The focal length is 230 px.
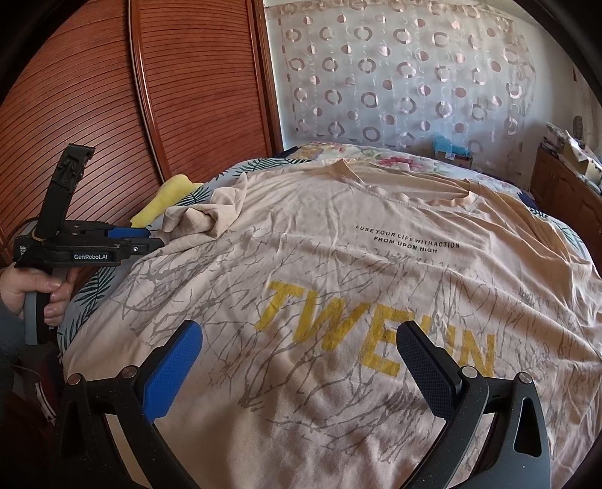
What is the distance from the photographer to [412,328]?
0.09 metres

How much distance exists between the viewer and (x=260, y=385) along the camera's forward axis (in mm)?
127

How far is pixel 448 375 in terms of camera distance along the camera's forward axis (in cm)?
6.2

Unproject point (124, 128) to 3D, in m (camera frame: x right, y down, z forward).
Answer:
(-0.578, -0.426, 0.511)

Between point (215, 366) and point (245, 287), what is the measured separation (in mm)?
74

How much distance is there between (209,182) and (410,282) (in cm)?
37.1

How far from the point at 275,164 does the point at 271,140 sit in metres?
0.96

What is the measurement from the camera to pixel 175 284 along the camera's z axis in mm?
204

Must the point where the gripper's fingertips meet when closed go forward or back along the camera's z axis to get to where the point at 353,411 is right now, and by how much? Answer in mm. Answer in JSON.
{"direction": "back", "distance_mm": 22}

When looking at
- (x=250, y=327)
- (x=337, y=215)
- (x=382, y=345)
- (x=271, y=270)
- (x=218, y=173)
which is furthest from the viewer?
(x=218, y=173)

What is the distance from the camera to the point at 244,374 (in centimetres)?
13.4

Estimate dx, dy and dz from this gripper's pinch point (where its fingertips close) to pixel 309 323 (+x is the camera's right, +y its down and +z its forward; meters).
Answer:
(0.005, 0.009, 0.028)

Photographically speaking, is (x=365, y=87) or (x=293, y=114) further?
(x=293, y=114)

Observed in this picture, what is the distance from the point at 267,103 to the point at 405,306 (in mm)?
1310

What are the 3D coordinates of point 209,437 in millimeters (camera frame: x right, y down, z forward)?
(-54, 107, 100)

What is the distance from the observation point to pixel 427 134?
1502 millimetres

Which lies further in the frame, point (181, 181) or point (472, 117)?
point (472, 117)

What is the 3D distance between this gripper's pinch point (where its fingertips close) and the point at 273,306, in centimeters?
5.0

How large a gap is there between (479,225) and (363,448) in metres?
0.26

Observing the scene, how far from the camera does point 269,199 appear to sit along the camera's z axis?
11.92 inches

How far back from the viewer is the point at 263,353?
5.69 inches

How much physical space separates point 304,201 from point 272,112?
1.15 meters

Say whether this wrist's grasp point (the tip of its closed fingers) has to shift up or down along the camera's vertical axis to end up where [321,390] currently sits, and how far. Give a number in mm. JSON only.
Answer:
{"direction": "down", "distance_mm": 41}

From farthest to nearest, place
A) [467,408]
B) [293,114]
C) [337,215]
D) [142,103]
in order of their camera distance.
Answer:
[293,114] → [142,103] → [337,215] → [467,408]

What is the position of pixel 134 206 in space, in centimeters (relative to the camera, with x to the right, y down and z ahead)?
(-58.0, -17.9, 65.0)

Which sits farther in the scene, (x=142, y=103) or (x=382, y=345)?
(x=142, y=103)

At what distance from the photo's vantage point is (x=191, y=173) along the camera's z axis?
0.82 m
